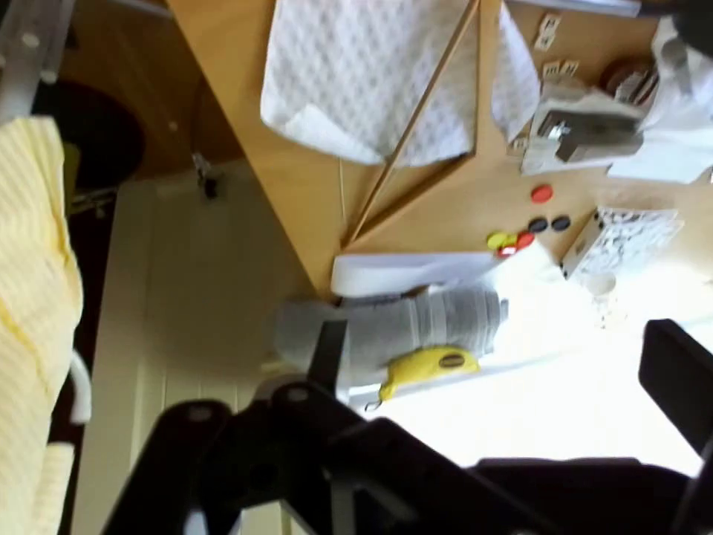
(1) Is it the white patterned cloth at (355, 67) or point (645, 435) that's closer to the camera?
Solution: The white patterned cloth at (355, 67)
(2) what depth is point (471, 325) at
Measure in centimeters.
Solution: Approximately 92.4 cm
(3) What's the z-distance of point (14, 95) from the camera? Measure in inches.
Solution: Approximately 27.8 in
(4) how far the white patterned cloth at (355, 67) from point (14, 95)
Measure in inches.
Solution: Approximately 17.4 in
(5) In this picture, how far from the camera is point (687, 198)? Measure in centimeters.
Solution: Approximately 87.5 cm
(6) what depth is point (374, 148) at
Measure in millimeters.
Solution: Approximately 663 mm
